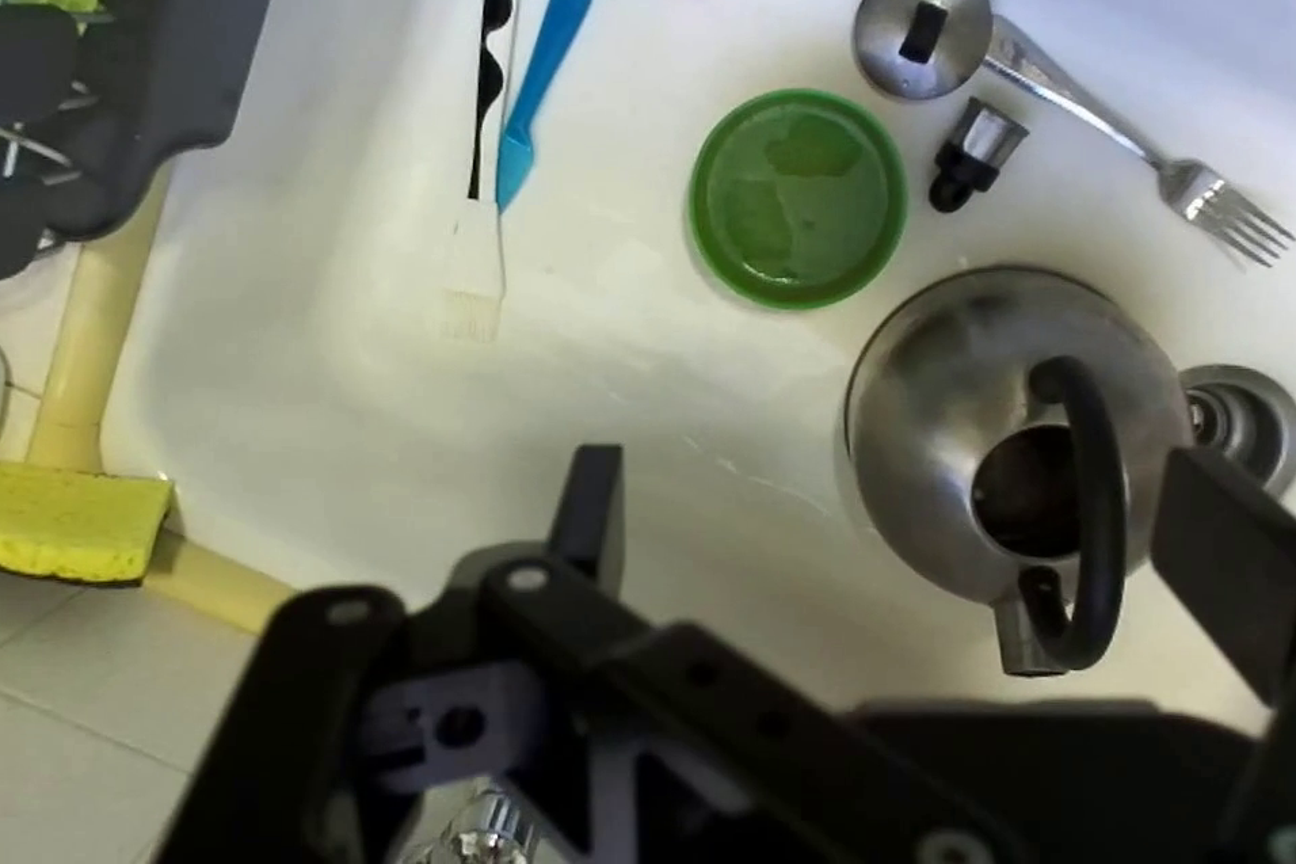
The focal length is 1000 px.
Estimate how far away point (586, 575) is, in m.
0.126
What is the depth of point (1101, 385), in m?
0.515
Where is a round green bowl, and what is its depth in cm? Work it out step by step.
Location: (799, 198)
Edge pixels: (796, 90), (796, 309)
Apparent size = 309 - 90 = 219 px
Real size ≈ 12.7 cm
Distance from the camera = focal length * real size / apparent size = 1000 * 12.7 / 219 = 58.0 cm
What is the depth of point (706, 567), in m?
0.639
